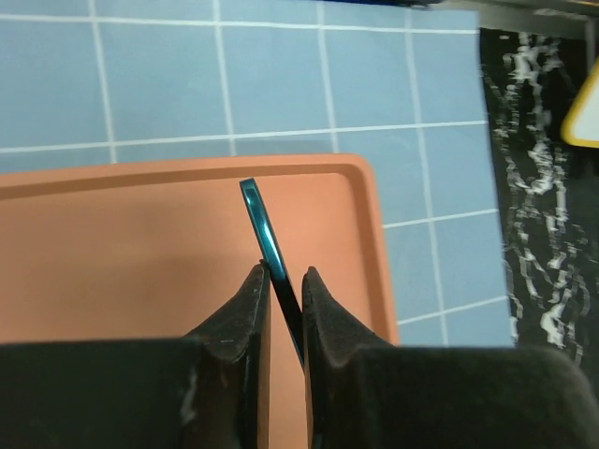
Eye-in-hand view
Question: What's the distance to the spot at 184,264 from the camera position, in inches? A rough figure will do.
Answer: 10 inches.

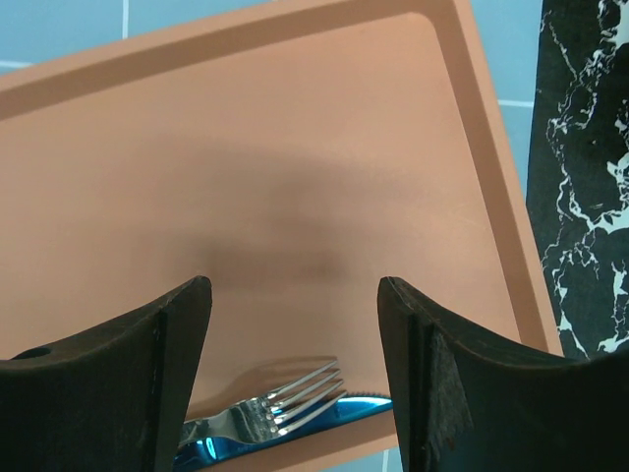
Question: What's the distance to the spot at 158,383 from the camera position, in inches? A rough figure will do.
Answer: 4 inches.

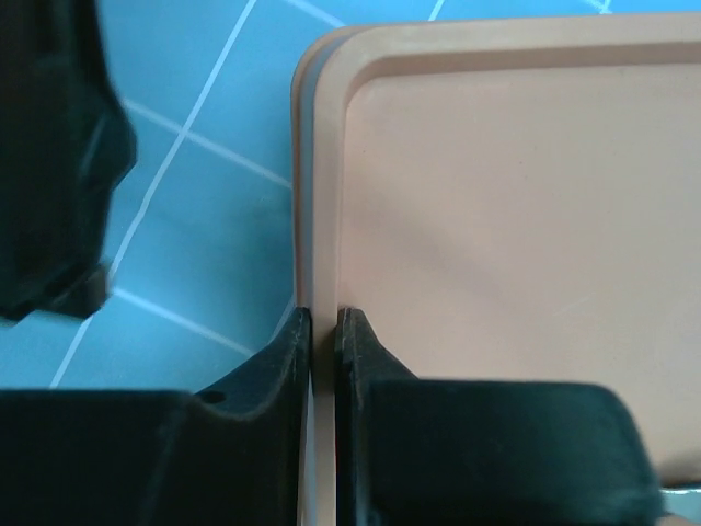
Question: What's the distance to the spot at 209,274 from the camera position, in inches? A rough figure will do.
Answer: 8 inches.

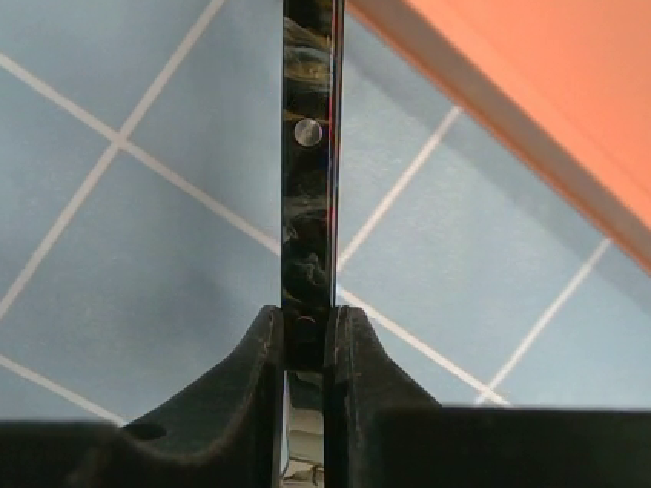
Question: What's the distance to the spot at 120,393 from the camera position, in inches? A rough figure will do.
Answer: 8 inches.

